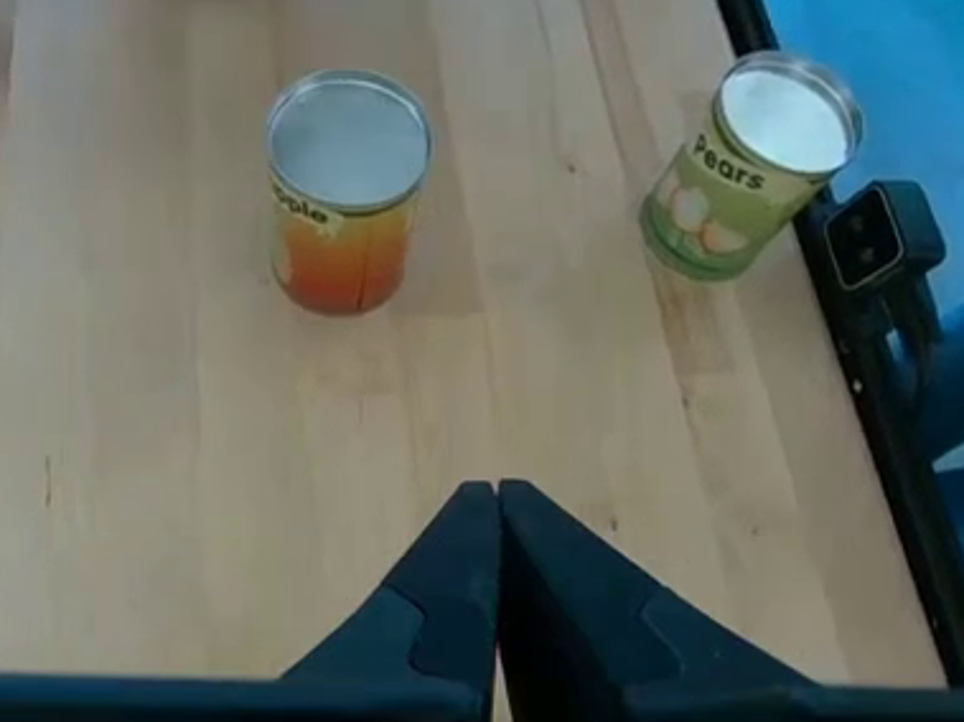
the orange can at 349,136 camera depth: 334 mm
the green can at 774,143 aperture needed: 58 mm
the green can at 774,143 distance from viewpoint: 357 mm
the orange can at 349,136 est. width: 58 mm
